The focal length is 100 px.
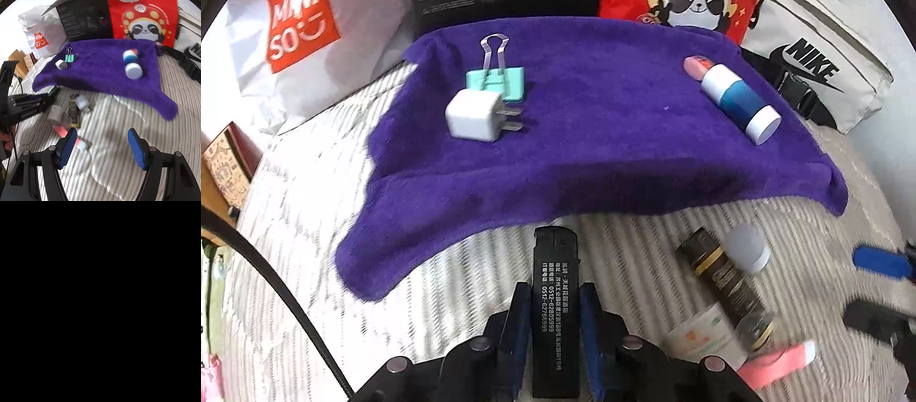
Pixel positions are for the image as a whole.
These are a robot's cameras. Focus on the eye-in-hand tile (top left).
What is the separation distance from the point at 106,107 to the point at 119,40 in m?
0.237

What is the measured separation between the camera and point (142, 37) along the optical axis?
9.88 inches

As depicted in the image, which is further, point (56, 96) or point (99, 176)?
point (56, 96)

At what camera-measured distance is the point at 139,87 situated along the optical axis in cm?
14.9

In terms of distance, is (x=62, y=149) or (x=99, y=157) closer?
(x=62, y=149)

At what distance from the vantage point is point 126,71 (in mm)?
192

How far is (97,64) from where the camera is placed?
258 mm

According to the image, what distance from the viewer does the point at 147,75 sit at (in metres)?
0.198

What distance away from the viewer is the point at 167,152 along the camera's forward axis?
11.2 cm

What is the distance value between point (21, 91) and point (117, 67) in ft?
1.307

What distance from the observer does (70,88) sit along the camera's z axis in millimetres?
235

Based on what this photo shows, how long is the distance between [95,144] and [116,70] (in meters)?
0.177

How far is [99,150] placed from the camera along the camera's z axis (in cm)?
14.1

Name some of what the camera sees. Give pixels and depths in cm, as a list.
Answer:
- pink eraser [60,130]: 16.5 cm

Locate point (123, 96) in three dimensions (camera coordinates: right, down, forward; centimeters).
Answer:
(4.4, -0.9, 18.1)

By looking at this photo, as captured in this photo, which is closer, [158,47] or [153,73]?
[153,73]

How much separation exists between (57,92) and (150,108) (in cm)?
22.7

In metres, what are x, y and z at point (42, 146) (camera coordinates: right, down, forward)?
(-0.128, 0.098, 0.162)
